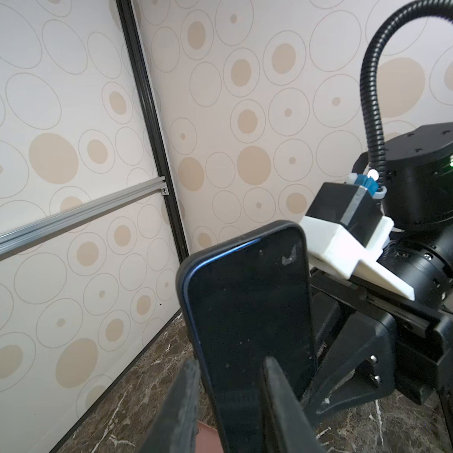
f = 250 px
the phone at column 250, row 313 separation from fingertips	1.6 in
